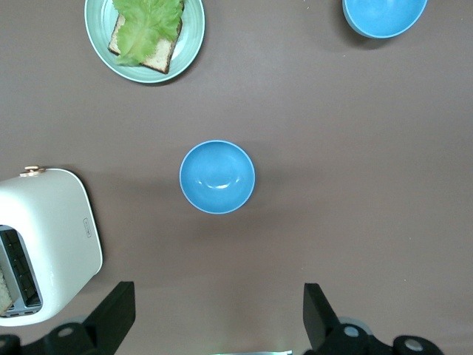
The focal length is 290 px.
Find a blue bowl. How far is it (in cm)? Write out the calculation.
Pixel: (217, 177)
Edges: (190, 150), (243, 203)
Apparent span = sqrt((243 - 190)**2 + (203 - 150)**2) = 75 px
Real span ~ 13.3 cm
Distance = focal length * real span / apparent span = 290 * 13.3 / 75 = 51.4 cm
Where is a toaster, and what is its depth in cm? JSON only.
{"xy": [49, 243], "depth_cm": 43.1}
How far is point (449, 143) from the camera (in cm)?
54.8
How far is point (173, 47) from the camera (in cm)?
49.2
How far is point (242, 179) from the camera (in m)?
0.540
